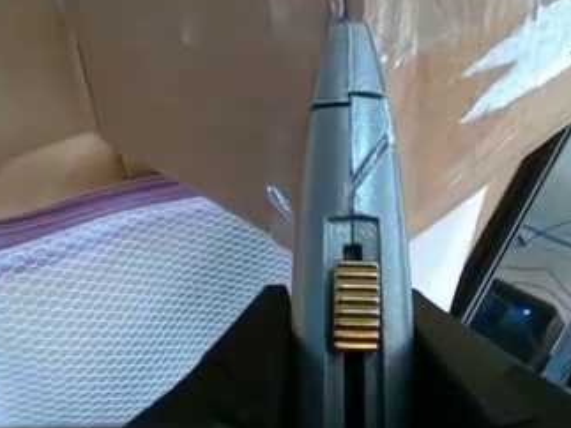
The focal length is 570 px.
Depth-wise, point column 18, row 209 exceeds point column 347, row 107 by 12.2 cm.
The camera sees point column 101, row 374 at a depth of 22.7 cm.
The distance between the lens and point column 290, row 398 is 7.3 cm.
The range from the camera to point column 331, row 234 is 8.2 cm.
